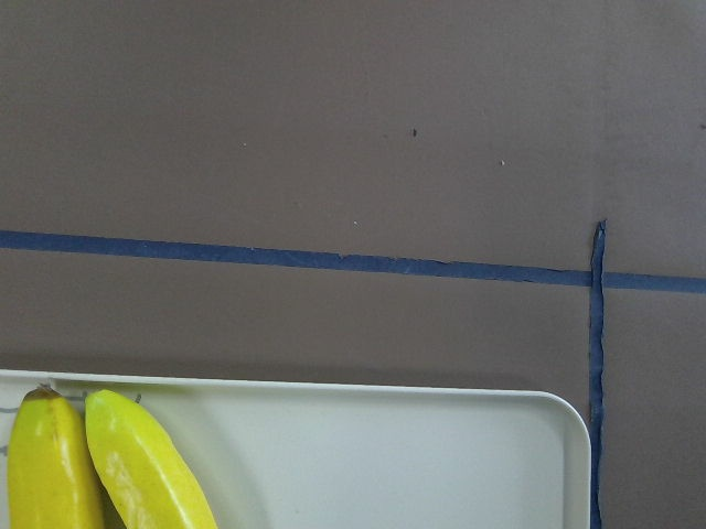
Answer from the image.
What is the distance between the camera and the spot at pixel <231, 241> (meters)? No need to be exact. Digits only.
0.31
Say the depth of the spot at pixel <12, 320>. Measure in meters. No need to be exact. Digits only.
0.29
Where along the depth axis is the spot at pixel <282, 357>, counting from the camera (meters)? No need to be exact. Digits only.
0.31
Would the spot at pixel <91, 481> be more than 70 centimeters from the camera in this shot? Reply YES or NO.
NO.
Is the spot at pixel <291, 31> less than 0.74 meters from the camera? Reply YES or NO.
YES.
